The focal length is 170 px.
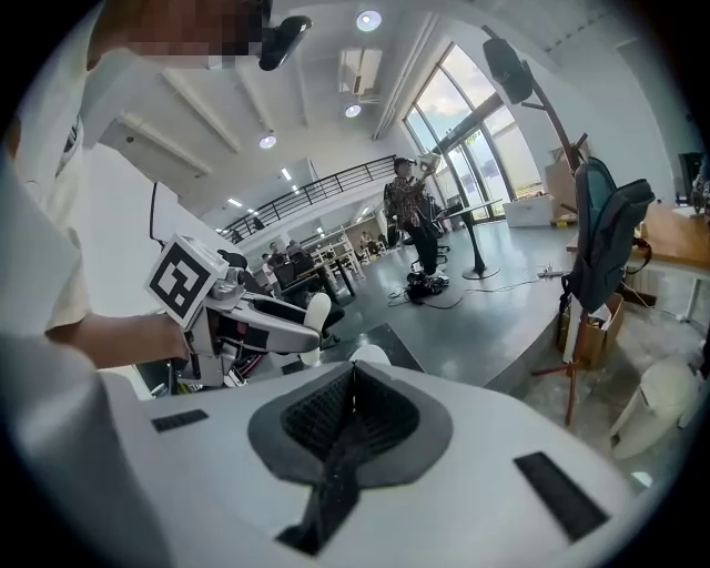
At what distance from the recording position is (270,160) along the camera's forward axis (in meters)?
5.12

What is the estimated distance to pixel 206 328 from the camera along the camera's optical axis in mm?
123

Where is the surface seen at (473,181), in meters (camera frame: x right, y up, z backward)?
(3.233, 2.716, -3.602)

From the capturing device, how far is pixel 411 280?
1799 mm

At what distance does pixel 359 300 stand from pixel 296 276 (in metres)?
1.16

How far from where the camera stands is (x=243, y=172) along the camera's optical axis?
5090 millimetres

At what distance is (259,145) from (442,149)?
635.9cm

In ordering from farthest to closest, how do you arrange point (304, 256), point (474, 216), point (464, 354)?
point (474, 216)
point (304, 256)
point (464, 354)

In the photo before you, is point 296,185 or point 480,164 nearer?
point 480,164

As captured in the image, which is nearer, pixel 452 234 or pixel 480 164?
pixel 480 164

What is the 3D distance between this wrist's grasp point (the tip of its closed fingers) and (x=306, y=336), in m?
0.08

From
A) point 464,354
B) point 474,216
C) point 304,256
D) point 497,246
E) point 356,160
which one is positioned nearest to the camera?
point 464,354

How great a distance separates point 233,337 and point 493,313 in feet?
4.63

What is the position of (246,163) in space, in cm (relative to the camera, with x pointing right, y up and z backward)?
(-410.3, 448.2, -496.3)

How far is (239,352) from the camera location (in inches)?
6.49

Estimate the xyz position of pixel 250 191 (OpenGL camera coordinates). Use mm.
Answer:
(-4093, 3524, -5502)

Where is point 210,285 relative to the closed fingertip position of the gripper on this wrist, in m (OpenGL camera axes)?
(-0.121, 0.049, -0.015)

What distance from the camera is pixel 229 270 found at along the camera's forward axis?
0.18m

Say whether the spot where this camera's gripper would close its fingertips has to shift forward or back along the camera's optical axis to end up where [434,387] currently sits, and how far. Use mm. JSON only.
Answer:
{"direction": "back", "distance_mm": 38}

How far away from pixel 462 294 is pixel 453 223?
4.62 metres

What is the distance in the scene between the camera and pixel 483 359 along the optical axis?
0.73m

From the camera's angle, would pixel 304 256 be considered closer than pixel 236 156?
Yes

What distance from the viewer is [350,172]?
5664mm

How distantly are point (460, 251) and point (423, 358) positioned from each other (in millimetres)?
2419

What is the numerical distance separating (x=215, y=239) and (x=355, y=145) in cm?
575.5

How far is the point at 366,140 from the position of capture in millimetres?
5357

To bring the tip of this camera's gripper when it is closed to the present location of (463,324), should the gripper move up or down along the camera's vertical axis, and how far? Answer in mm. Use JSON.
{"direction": "down", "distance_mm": 260}
